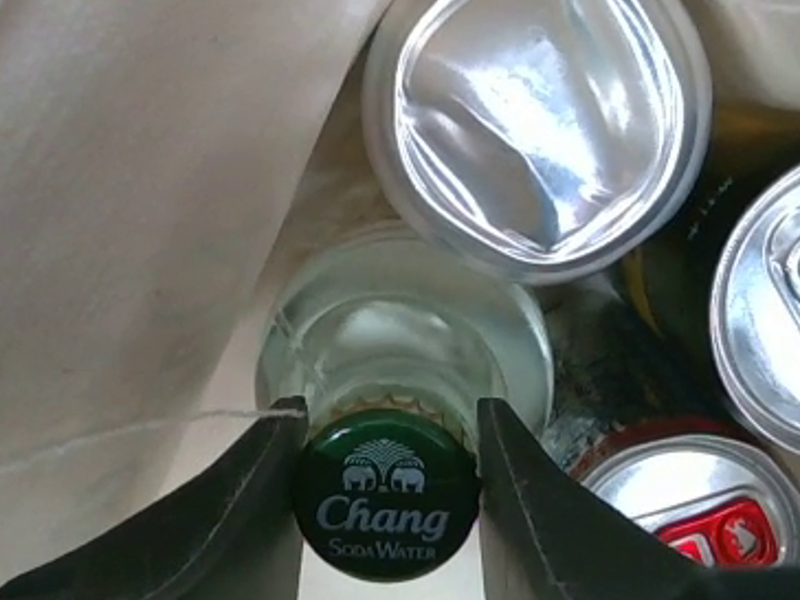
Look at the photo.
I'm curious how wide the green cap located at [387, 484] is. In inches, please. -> Something like 1.1 in.
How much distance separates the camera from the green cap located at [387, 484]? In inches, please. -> Around 4.9 in.
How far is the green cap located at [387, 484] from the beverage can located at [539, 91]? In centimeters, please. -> approx 6.3 cm
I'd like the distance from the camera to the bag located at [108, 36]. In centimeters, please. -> About 6.4 cm from the camera.
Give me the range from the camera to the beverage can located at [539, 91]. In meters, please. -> The camera is 0.130 m from the beverage can located at [539, 91].
